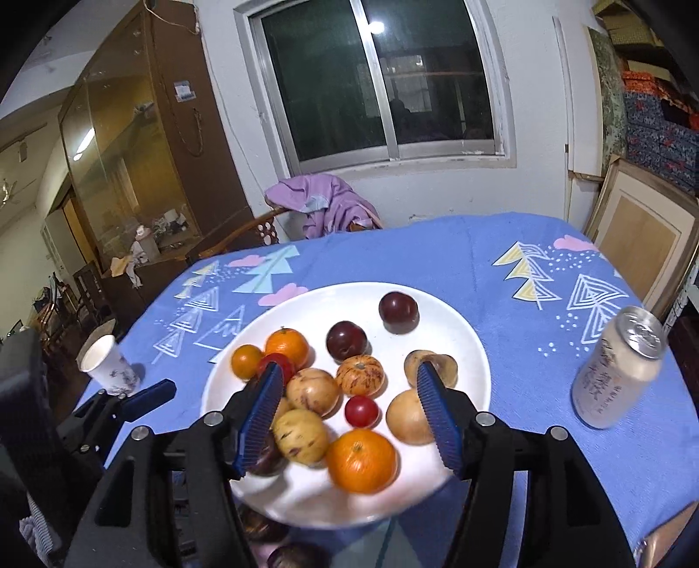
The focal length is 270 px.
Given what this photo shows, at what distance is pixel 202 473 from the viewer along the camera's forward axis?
0.050 metres

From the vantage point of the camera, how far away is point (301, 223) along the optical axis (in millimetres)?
1360

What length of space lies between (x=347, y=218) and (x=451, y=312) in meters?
0.685

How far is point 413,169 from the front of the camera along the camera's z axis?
111.9cm

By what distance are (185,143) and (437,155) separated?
116.9 cm

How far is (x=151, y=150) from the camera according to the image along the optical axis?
84.9 cm

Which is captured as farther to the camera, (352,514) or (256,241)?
(256,241)

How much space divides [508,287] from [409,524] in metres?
0.279

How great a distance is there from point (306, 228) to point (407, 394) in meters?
1.014

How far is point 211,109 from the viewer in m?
0.966

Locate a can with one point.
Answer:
(616, 372)

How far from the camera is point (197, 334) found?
14.47 inches

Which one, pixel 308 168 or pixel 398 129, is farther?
pixel 308 168

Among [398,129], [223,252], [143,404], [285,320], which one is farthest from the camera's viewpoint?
[398,129]

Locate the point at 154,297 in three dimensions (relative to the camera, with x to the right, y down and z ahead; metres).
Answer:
(-1.031, -0.002, 1.137)

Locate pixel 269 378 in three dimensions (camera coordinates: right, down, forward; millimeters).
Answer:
(-33, 32, 102)

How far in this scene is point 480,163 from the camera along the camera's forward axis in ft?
3.359

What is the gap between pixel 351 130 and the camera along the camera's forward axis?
3.845ft
